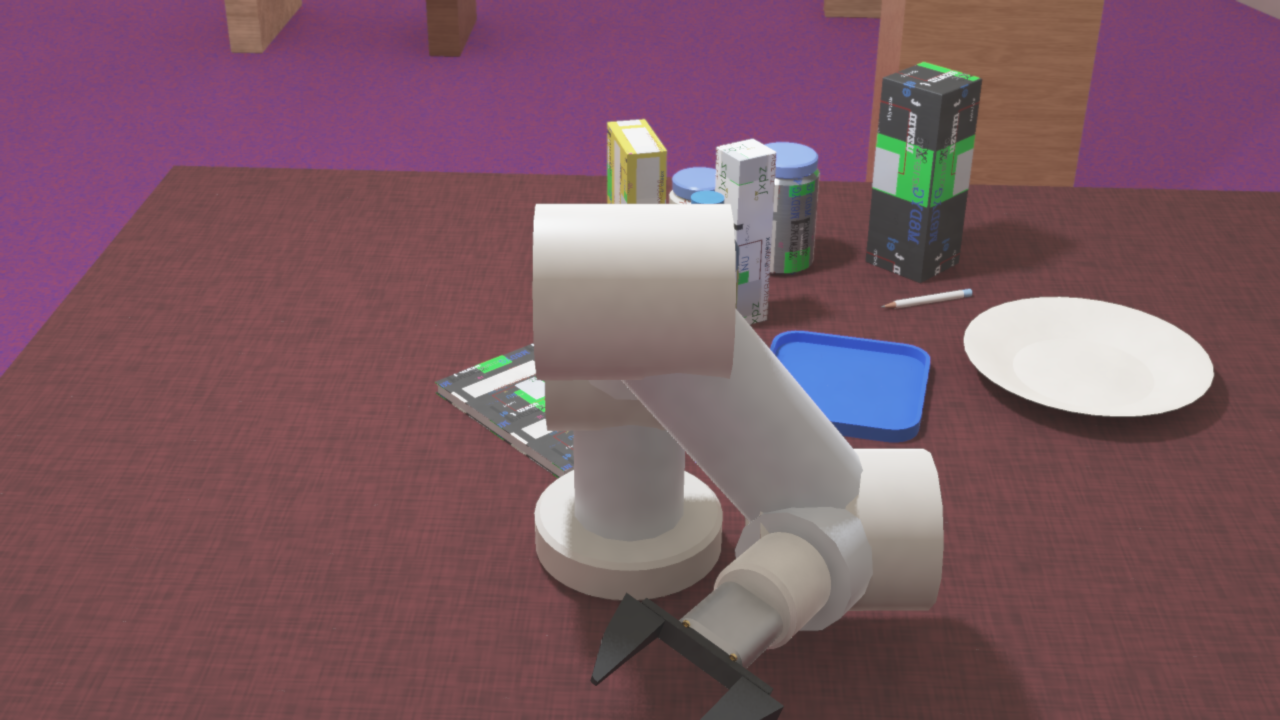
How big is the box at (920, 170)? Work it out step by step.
Physical span ≈ 21.7 cm
Opposite edges: (907, 277), (934, 65)
Span in the image = √((934 - 907)² + (277 - 65)²) = 214 px
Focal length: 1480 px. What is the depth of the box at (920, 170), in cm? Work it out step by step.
Distance from the camera = focal length × physical span / span in the image = 1480 × 21.7 / 214 = 150.1 cm
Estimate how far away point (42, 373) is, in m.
1.37
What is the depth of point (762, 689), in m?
0.85
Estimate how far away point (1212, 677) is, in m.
1.02
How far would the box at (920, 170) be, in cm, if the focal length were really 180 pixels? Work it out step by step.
Distance from the camera = focal length × physical span / span in the image = 180 × 21.7 / 214 = 18.3 cm
